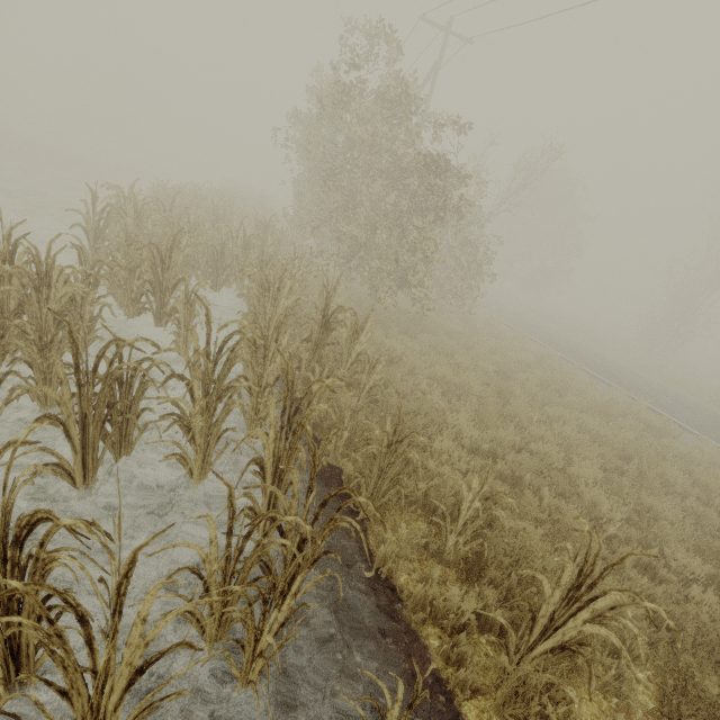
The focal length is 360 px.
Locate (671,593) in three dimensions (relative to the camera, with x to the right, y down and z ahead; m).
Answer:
(3.85, 2.89, 4.46)

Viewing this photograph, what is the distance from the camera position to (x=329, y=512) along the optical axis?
4.06 meters

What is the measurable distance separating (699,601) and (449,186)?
11172 mm

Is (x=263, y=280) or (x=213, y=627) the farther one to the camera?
(x=263, y=280)

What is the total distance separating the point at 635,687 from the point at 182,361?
22.7 feet

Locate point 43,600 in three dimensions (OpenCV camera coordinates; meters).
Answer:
(-1.76, 1.34, 2.00)

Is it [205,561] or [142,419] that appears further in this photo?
[142,419]

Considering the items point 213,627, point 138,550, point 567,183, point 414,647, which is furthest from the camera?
point 567,183

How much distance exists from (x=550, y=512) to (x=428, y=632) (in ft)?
9.10

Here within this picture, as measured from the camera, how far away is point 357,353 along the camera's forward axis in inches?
225

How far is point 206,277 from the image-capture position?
9.41m

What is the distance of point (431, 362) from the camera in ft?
29.3

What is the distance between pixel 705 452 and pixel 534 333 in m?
11.3

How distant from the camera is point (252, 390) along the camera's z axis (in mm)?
4395

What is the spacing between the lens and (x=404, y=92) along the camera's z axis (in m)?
10.2

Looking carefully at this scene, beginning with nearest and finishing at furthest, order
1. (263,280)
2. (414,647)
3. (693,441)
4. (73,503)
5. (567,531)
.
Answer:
(414,647), (73,503), (567,531), (263,280), (693,441)

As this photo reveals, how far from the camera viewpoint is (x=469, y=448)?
235 inches

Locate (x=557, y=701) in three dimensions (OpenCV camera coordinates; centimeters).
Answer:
(142, 246, 259)

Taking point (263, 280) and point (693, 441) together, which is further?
point (693, 441)
